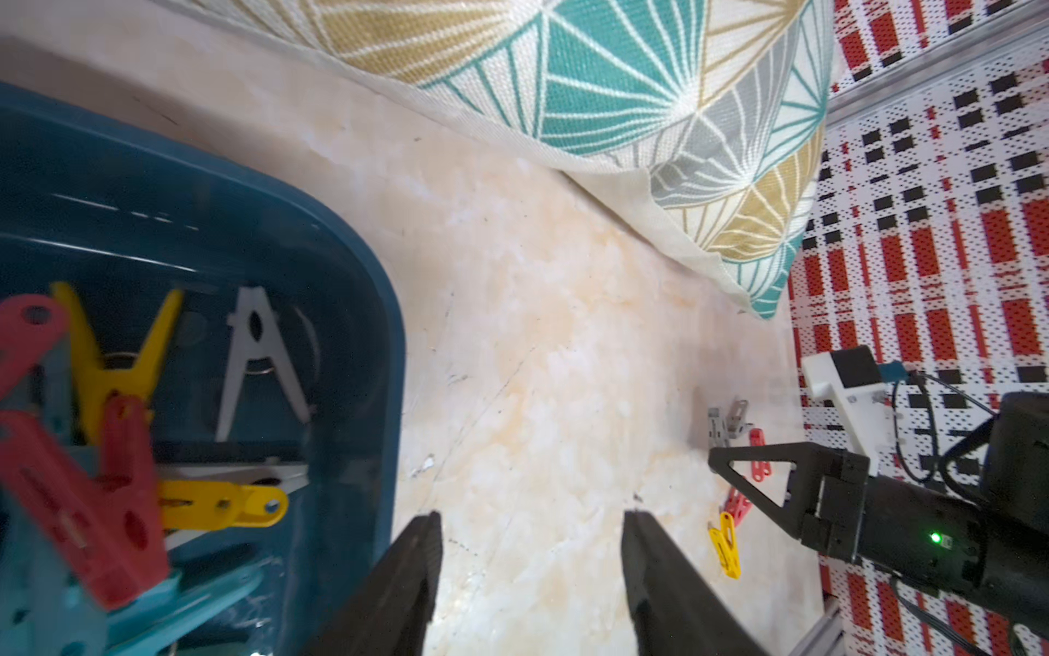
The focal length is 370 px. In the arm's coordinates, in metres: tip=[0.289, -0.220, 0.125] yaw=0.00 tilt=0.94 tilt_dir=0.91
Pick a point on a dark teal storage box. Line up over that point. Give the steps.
Dark teal storage box: at (129, 215)
Where the gripper would land: (382, 476)
Error right in the picture ≈ -0.097 m
Error up in the picture ≈ 0.087 m
Picture right, in the arm's axes = (cos(yaw), sin(yaw)) = (cos(0.00), sin(0.00)) = (1.000, 0.000)
Picture up, in the arm's axes = (-sin(yaw), cos(yaw)) = (0.000, 1.000)
Move = error right × picture right + error up × picture up = -0.097 × (1.000, 0.000) + 0.087 × (0.000, 1.000) = (-0.097, 0.087) m
New position = tip + move = (0.289, -0.220) + (-0.097, 0.087) = (0.192, -0.133) m
Distance to move = √((-0.097)² + 0.087²) = 0.130 m
Lined up before moving (within 0.02 m)? 0.130 ≥ 0.02, so no
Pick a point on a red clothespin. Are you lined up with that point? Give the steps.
Red clothespin: at (100, 517)
Where the gripper would land: (382, 476)
Error right in the picture ≈ -0.087 m
Error up in the picture ≈ 0.002 m
Picture right, in the arm's axes = (cos(yaw), sin(yaw)) = (cos(0.00), sin(0.00)) = (1.000, 0.000)
Picture up, in the arm's axes = (-sin(yaw), cos(yaw)) = (0.000, 1.000)
Move = error right × picture right + error up × picture up = -0.087 × (1.000, 0.000) + 0.002 × (0.000, 1.000) = (-0.087, 0.002) m
New position = tip + move = (0.289, -0.220) + (-0.087, 0.002) = (0.202, -0.218) m
Distance to move = √((-0.087)² + 0.002²) = 0.087 m
Lined up (within 0.02 m)? 0.087 ≥ 0.02, so no
